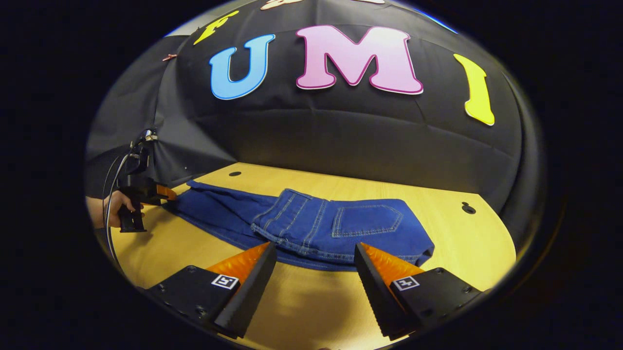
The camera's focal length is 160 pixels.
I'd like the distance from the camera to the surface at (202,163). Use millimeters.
Roughly 676 mm.
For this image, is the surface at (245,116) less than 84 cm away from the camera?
Yes
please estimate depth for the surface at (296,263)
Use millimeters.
I'd say 202 mm.
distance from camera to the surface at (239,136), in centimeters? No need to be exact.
Roughly 57 cm from the viewpoint.
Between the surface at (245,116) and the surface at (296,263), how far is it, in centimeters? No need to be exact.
About 56 cm.
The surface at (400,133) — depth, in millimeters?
Roughly 375 mm from the viewpoint.
